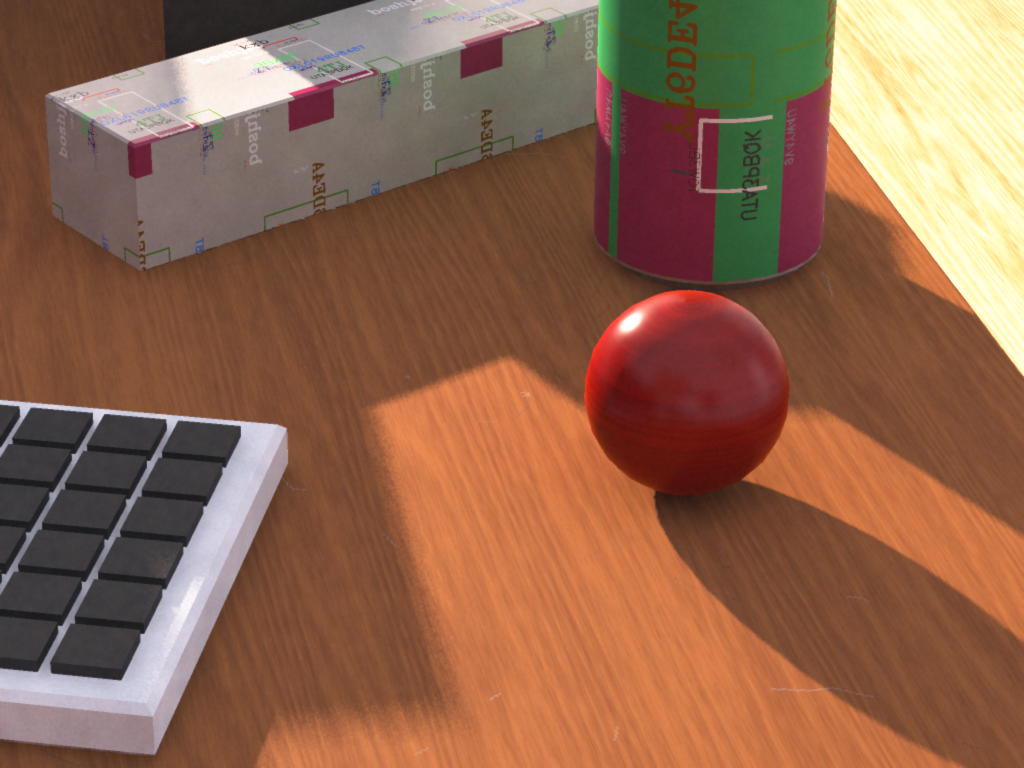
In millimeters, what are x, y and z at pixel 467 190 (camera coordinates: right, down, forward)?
(-13, -58, 959)

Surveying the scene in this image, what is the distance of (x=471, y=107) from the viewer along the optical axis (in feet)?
3.169

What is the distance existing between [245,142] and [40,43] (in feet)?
0.556

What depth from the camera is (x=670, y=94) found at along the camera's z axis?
0.872 m

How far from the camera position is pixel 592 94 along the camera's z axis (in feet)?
3.271

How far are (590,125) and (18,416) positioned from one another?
0.264 metres

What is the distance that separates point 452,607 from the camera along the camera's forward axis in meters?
0.754

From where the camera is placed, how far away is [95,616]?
0.718 meters

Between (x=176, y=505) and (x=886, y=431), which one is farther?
(x=886, y=431)

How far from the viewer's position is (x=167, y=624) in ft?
2.365

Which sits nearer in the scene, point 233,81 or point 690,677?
point 690,677

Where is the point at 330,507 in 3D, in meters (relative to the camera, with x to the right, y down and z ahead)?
(-0.045, 0.031, 0.794)

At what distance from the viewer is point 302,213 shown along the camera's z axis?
0.938 m

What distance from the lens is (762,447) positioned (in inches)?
30.83

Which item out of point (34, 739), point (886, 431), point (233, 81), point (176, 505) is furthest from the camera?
point (233, 81)

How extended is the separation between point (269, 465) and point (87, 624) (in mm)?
85

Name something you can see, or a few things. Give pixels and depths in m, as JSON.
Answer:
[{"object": "box", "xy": [313, 118], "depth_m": 0.927}]
